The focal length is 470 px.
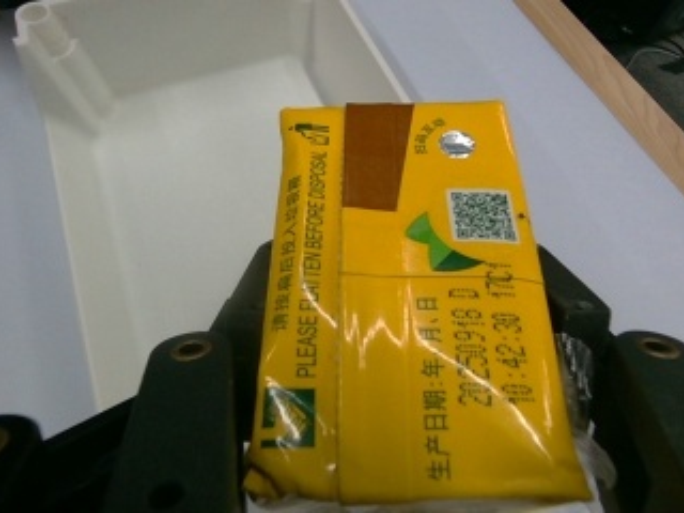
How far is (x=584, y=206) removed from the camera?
32.1 centimetres

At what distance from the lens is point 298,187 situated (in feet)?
0.283

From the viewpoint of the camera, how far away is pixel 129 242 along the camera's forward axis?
0.306 meters

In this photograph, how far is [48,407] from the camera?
0.864 ft

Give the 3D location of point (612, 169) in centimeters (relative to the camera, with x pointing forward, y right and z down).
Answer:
(33.7, 20.4, -6.5)

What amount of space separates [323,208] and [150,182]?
0.278 m

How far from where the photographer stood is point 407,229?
0.261 ft

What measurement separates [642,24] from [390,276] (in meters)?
1.580

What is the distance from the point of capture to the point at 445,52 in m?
0.391

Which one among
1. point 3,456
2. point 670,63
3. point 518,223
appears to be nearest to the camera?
point 3,456

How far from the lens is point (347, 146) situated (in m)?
0.088

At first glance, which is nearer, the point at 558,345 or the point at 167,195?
the point at 558,345

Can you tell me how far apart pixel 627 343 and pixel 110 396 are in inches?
9.58

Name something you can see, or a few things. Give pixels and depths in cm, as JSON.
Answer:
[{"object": "tray", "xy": [80, 137], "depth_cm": 33.0}, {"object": "carton", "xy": [411, 311], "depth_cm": 7.3}]

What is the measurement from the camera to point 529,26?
16.08 inches

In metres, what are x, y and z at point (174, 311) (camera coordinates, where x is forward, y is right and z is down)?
(0.286, -0.100, 0.033)

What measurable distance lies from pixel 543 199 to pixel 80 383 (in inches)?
12.46

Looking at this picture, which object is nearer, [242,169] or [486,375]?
[486,375]
